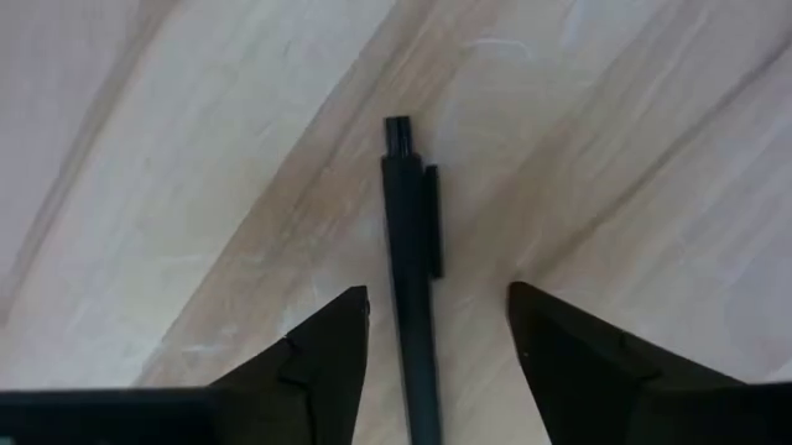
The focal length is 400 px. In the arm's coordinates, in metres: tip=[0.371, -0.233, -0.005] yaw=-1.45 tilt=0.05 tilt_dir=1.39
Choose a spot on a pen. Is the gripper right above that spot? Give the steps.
Pen: at (408, 247)
Going straight down, the gripper lands at: (435, 285)
Offset right in the image ≈ -0.007 m
Offset up in the image ≈ 0.013 m
Image right, in the arm's axes = (cos(yaw), sin(yaw)) = (cos(-1.45), sin(-1.45)) = (0.121, -0.993)
Image up, in the arm's axes = (-sin(yaw), cos(yaw)) = (0.993, 0.121)
Move = offset right × image right + offset up × image up = -0.007 × (0.121, -0.993) + 0.013 × (0.993, 0.121) = (0.012, 0.009) m
Target = tip + move = (0.371, -0.233) + (0.012, 0.009) = (0.383, -0.224) m
Distance to move = √(0.012² + 0.009²) = 0.015 m
Lined up (within 0.02 m)? 0.015 < 0.02, so yes
